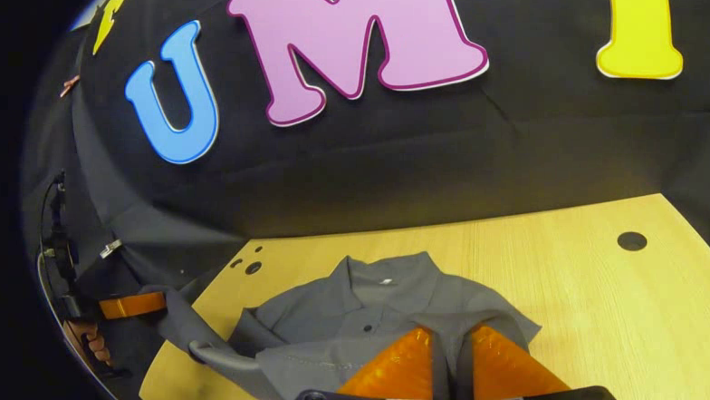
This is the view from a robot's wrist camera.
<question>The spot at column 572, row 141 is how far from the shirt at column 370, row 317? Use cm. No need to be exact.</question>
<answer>I'd say 45 cm.</answer>
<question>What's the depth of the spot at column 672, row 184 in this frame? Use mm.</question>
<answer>Its depth is about 313 mm.</answer>
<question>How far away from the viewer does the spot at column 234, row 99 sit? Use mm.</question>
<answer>460 mm.</answer>
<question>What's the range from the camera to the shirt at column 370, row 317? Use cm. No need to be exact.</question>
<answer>I'd estimate 43 cm.</answer>
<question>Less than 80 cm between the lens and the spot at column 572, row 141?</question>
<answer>yep</answer>
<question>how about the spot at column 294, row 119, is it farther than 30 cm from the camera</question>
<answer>yep</answer>
